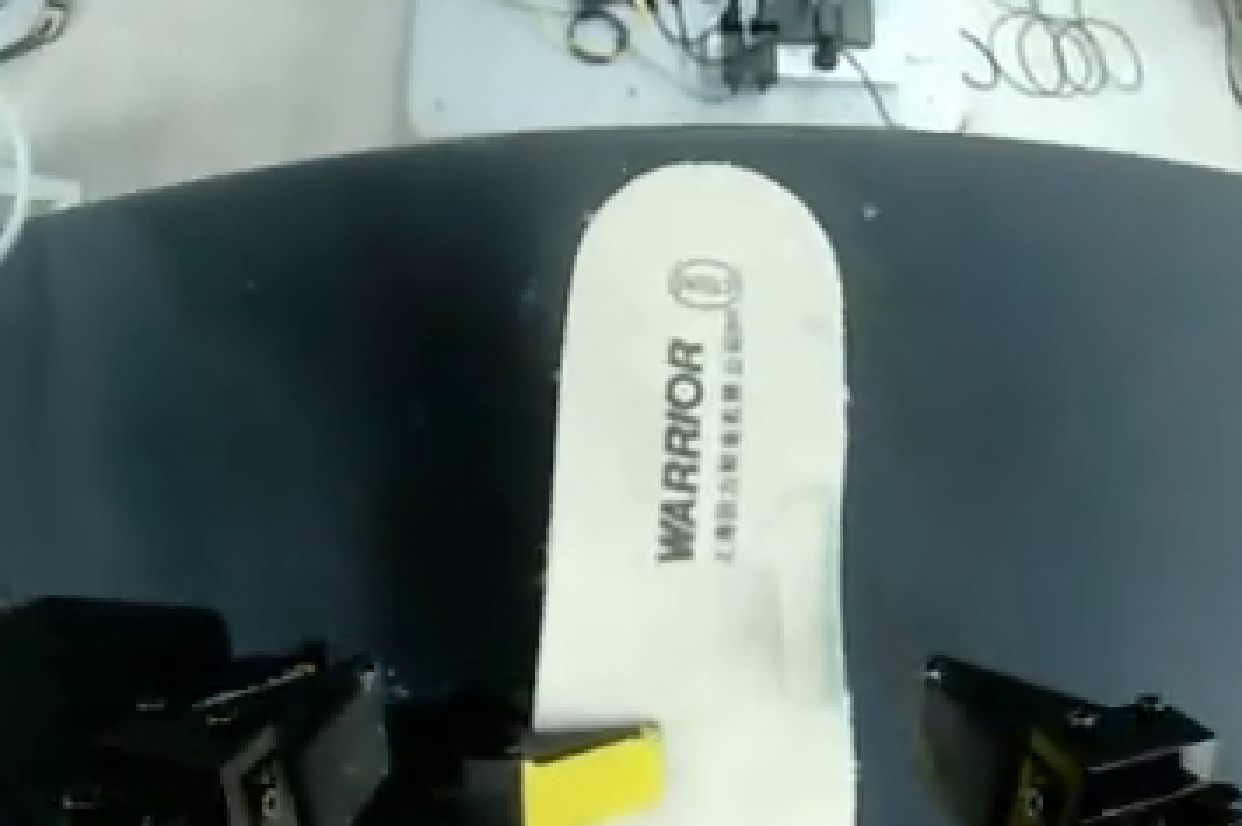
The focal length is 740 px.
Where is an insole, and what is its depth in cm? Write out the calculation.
Position in the image: (690, 621)
Endpoints: (547, 604), (838, 596)
Size in pixels = √((838 − 547)² + (604 − 596)²) = 291 px
Actual size ≈ 6.8 cm
Distance from the camera = focal length × actual size ÷ size in pixels = 740 × 6.8 ÷ 291 = 17.3 cm
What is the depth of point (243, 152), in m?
1.08
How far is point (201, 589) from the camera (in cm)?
35.2
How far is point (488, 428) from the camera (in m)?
0.33
